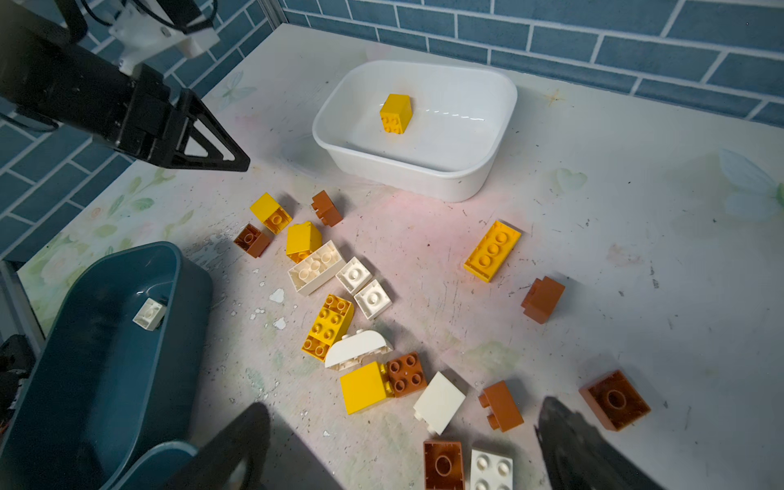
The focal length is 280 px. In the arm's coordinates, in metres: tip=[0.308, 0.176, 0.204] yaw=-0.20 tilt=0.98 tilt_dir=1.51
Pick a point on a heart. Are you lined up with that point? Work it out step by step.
Heart: at (570, 181)
Spot straight below the gripper: (436, 414)
Error right in the picture ≈ 0.178 m
Error up in the picture ≈ 0.230 m
Picture right, in the arm's axes = (cos(yaw), sin(yaw)) = (cos(-0.20), sin(-0.20)) = (0.980, -0.199)
Picture up, in the arm's axes = (-sin(yaw), cos(yaw)) = (0.199, 0.980)
Move = error right * picture right + error up * picture up = 0.178 * (0.980, -0.199) + 0.230 * (0.199, 0.980) = (0.220, 0.190) m
Target = tip + move = (0.308, 0.176) + (0.220, 0.190) = (0.528, 0.366) m
Length of the move = sqrt(0.220^2 + 0.190^2) = 0.291 m
Lined up (within 0.02 m)? 0.291 >= 0.02, so no
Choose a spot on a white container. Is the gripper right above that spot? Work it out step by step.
White container: at (434, 160)
Spot straight below the gripper: (436, 414)
Error right in the picture ≈ 0.020 m
Error up in the picture ≈ 0.291 m
Picture right, in the arm's axes = (cos(yaw), sin(yaw)) = (cos(-0.20), sin(-0.20)) = (0.980, -0.199)
Picture up, in the arm's axes = (-sin(yaw), cos(yaw)) = (0.199, 0.980)
Move = error right * picture right + error up * picture up = 0.020 * (0.980, -0.199) + 0.291 * (0.199, 0.980) = (0.078, 0.281) m
Target = tip + move = (0.308, 0.176) + (0.078, 0.281) = (0.386, 0.457) m
Length of the move = sqrt(0.078^2 + 0.281^2) = 0.292 m
Lined up (within 0.02 m)? 0.292 >= 0.02, so no
